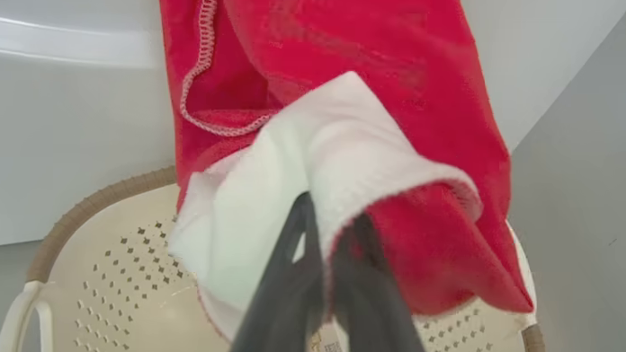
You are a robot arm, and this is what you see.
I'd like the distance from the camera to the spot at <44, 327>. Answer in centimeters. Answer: I'd say 25.4 centimeters.
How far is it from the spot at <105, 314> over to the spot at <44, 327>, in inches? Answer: Around 2.9 inches.
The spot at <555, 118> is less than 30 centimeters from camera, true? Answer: no
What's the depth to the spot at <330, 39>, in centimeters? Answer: About 13.1 centimeters from the camera.
